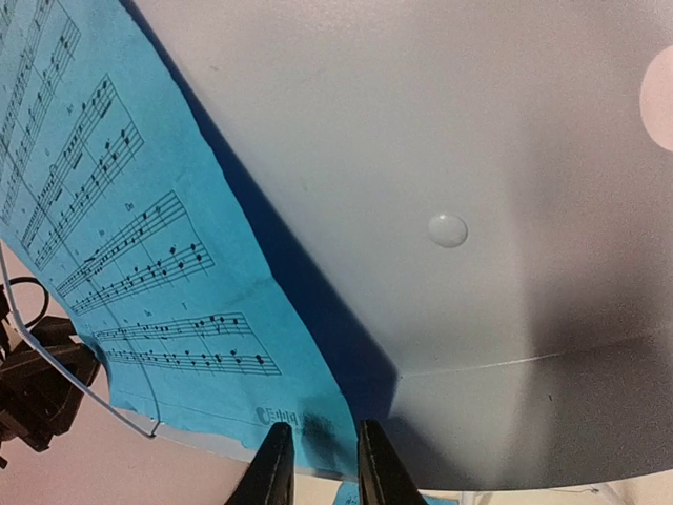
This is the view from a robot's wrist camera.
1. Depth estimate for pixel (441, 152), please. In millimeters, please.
63 millimeters
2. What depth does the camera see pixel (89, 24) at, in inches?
2.5 inches
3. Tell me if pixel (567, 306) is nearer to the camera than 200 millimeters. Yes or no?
yes
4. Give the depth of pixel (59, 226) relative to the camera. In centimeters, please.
12.2 centimeters
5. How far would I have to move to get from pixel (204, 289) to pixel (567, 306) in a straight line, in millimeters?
95 millimeters
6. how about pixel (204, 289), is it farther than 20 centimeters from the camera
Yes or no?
no
